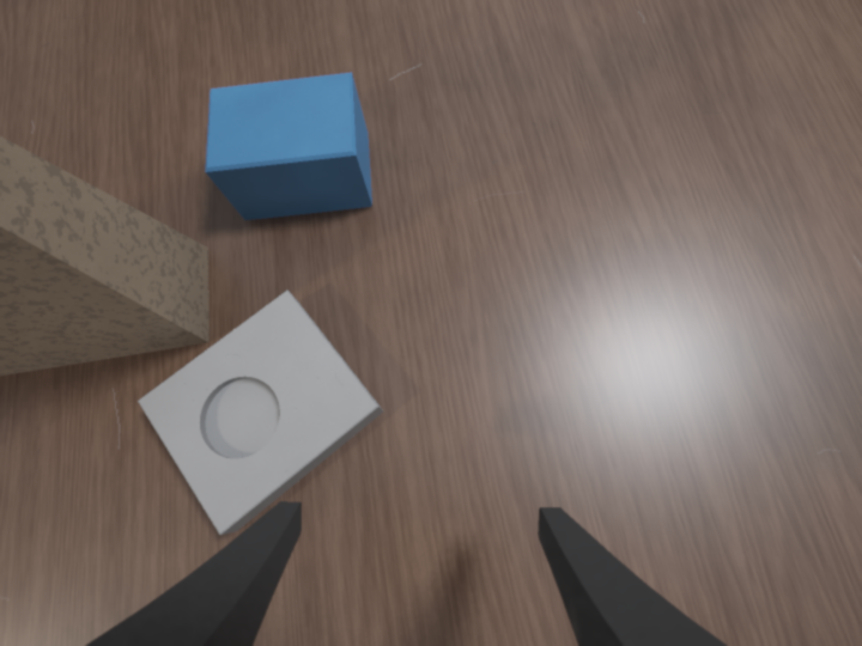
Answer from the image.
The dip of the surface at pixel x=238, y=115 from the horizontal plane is 0°.
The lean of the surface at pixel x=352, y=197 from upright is 0°.
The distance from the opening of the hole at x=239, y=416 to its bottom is 0.4 centimetres.
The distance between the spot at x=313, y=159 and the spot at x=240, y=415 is 10.3 centimetres.
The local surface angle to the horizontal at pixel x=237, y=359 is 0°.
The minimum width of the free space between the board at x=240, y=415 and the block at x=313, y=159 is 4.2 centimetres.
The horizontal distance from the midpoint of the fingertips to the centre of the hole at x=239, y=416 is 7.9 centimetres.
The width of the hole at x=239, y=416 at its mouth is 3.1 centimetres.
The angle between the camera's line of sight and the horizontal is 72°.
